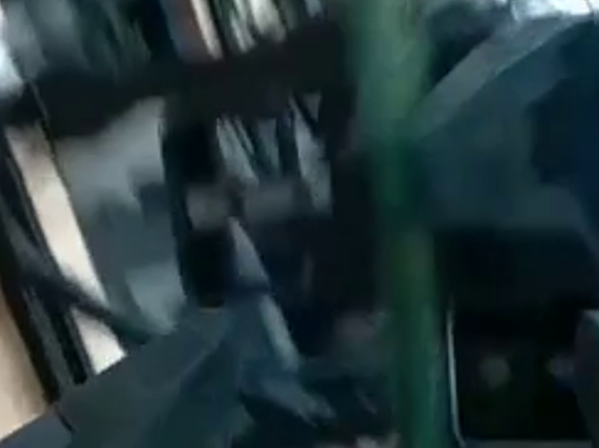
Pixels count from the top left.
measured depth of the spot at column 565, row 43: 16.5 cm
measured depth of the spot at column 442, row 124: 14.2 cm
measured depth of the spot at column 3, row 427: 70.5 cm
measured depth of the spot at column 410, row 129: 14.2 cm
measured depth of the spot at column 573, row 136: 16.7 cm
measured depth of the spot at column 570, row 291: 17.8 cm
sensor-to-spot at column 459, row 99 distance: 14.7 cm
